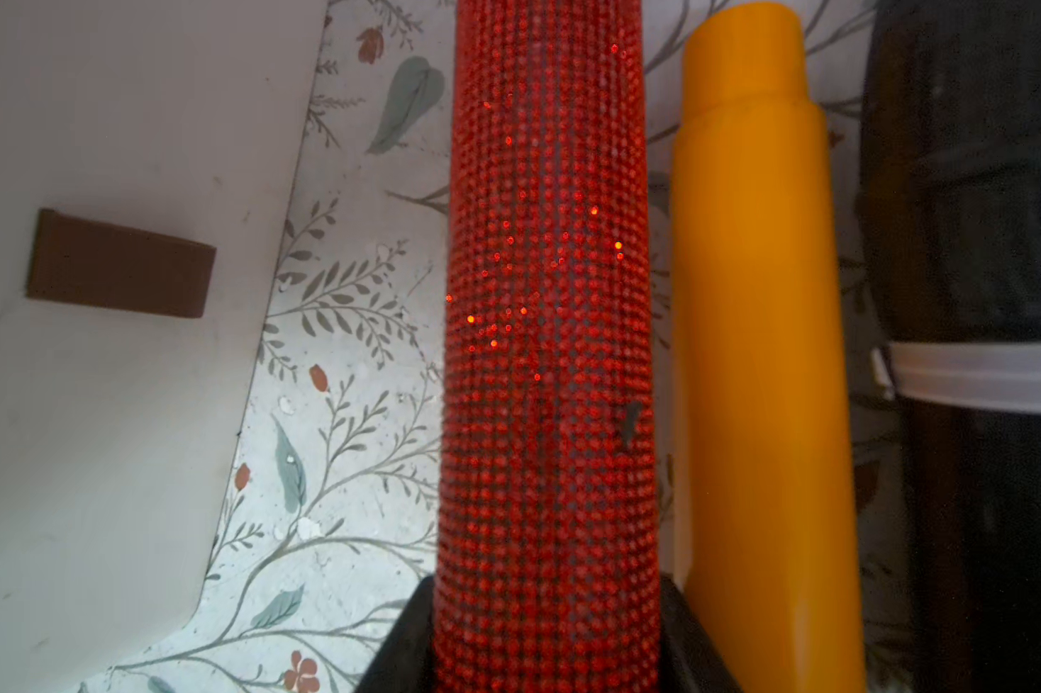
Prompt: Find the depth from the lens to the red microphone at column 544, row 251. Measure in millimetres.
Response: The depth is 75 millimetres.

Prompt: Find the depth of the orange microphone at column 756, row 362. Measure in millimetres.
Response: The depth is 87 millimetres.

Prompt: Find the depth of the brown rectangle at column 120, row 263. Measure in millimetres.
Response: The depth is 126 millimetres.

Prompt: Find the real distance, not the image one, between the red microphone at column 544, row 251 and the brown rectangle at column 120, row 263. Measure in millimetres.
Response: Close to 124 millimetres.

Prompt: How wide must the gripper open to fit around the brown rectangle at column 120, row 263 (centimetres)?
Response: I'd put it at 2.1 centimetres.

